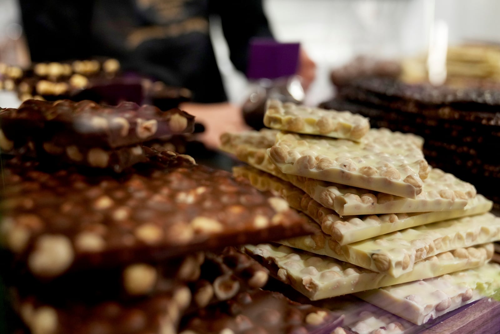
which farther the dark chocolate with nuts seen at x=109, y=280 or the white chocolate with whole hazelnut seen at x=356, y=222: The white chocolate with whole hazelnut.
